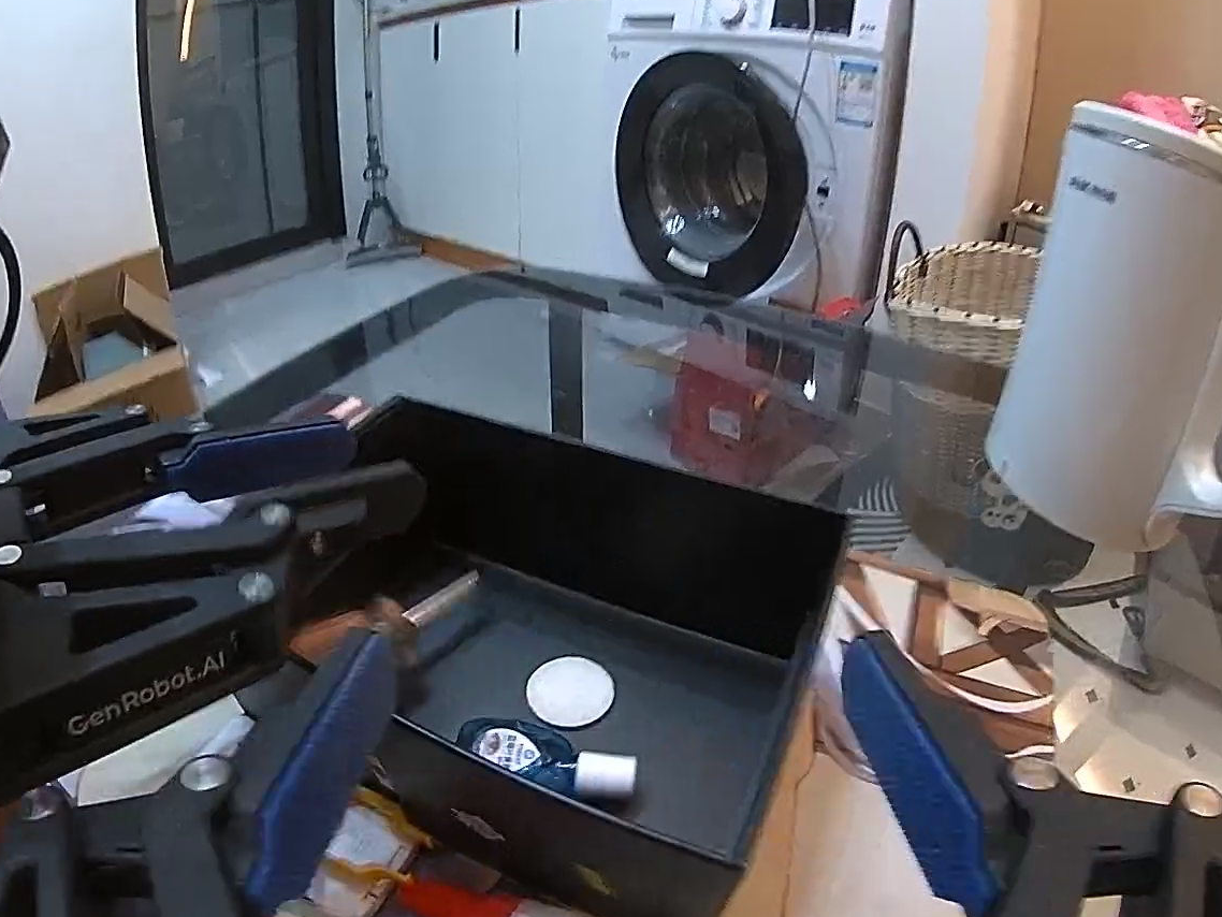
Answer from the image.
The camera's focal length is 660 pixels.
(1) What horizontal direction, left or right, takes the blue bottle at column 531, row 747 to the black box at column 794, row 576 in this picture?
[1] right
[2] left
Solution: [1]
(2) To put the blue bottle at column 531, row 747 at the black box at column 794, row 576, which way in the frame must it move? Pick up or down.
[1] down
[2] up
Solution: [2]
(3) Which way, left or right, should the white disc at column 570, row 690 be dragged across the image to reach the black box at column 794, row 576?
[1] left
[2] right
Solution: [2]
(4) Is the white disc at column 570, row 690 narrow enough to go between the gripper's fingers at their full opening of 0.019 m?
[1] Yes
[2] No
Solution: [2]
